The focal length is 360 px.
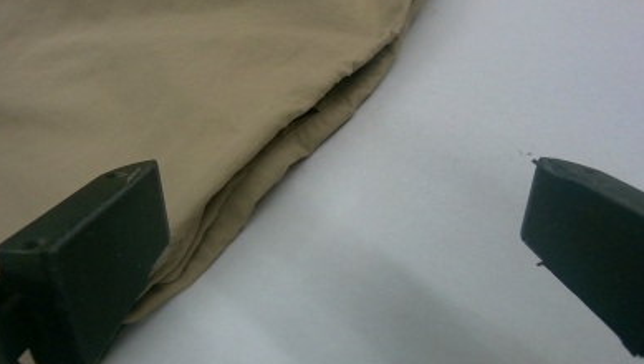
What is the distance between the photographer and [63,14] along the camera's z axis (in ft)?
0.824

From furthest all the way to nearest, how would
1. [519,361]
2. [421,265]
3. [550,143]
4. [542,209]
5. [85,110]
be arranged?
[85,110], [550,143], [421,265], [519,361], [542,209]

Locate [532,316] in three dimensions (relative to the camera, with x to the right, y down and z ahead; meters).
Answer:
(0.073, 0.047, 0.125)

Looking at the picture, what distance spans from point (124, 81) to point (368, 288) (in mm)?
185

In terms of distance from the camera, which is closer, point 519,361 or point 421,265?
point 519,361

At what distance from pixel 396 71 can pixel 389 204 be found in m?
0.087

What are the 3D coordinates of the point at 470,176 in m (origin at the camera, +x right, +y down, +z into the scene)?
(0.066, -0.003, 0.161)

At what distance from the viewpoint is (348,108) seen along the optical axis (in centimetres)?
18.6

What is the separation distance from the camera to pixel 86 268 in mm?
62

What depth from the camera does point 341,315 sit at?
13.3cm

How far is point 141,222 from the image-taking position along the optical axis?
0.077 metres

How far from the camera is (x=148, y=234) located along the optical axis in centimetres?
8.0

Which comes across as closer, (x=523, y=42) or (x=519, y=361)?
(x=519, y=361)

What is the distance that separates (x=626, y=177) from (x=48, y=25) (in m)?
0.353

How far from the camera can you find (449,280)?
13.6 centimetres

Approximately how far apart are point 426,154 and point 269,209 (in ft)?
0.254

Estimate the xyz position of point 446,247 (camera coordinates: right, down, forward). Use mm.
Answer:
(49, 26, 143)

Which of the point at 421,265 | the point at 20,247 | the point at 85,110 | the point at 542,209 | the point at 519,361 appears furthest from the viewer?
the point at 85,110

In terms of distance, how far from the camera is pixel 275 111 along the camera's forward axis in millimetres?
170

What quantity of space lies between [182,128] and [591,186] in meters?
0.172

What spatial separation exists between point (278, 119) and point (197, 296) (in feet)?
0.273

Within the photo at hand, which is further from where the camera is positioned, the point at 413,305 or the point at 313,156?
the point at 313,156

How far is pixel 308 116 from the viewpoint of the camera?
18.0 cm
